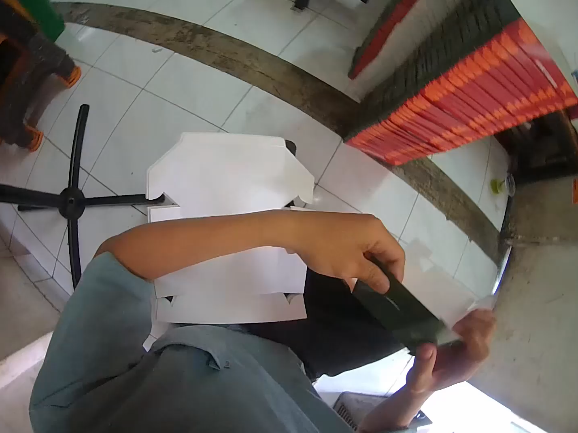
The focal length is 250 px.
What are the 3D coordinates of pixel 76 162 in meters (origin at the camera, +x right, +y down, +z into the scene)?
(-0.607, -0.158, 0.501)

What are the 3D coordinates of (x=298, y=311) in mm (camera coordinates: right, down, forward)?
(17, 178, 445)

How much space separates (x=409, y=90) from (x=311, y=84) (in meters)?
0.371

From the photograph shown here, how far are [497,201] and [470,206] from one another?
214 mm

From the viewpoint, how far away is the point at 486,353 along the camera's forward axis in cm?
13.8

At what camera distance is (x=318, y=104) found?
0.647 meters

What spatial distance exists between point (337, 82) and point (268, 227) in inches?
24.46

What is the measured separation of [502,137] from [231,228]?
112.8 cm

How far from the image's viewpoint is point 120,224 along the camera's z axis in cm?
51.4

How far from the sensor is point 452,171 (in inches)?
32.14

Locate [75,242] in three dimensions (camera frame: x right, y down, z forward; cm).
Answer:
(-59.0, 6.8, 49.3)

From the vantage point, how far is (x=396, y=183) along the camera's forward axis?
27.00 inches

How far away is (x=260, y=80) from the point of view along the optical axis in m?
0.626

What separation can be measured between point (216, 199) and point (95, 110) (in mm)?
566

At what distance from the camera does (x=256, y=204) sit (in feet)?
1.357

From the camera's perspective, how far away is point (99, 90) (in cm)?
52.9

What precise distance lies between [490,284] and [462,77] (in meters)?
0.928

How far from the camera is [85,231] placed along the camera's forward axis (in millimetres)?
506
